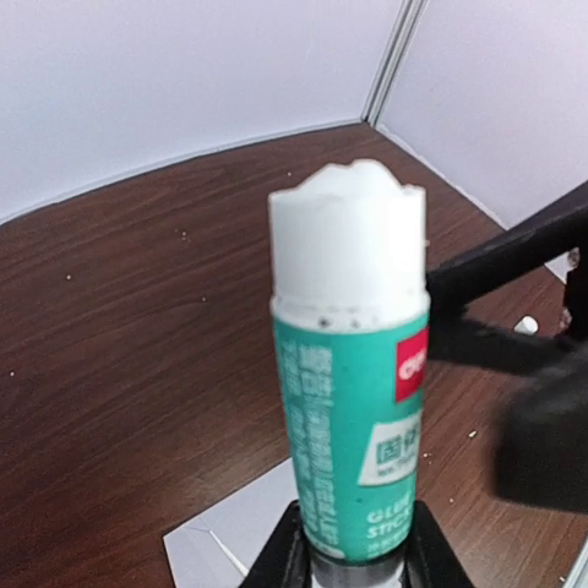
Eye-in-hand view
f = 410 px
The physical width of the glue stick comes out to two centimetres.
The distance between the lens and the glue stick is five centimetres.
